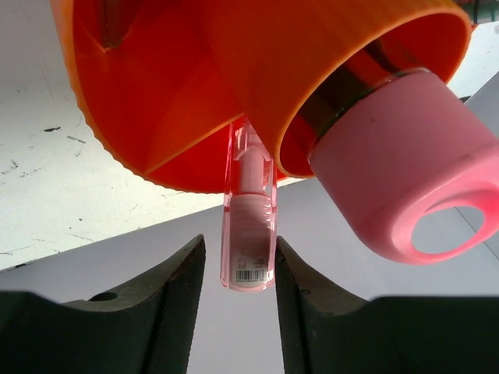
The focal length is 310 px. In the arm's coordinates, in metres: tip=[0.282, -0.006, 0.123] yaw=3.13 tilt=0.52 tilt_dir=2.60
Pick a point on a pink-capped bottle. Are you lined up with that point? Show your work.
Pink-capped bottle: pixel (250, 208)
Where the gripper would land: (167, 83)
Offset right in the image ≈ 0.005 m
Offset up in the image ≈ 0.027 m, ignoring height (the point only appears below the landing spot because of the viewpoint)
Image right, in the arm's axes = (cos(yaw), sin(yaw)) = (cos(3.13), sin(3.13)) = (-1.000, 0.012)
Image up, in the arm's axes = (-sin(yaw), cos(yaw)) = (-0.012, -1.000)
Move = offset right × image right + offset up × image up = 0.005 × (-1.000, 0.012) + 0.027 × (-0.012, -1.000) = (-0.005, -0.027) m
Target = tip + move = (0.282, -0.006) + (-0.005, -0.027) = (0.277, -0.033) m
Distance to move = √((-0.005)² + (-0.027)²) = 0.027 m
Lined up (within 0.02 m)? 0.027 ≥ 0.02, so no
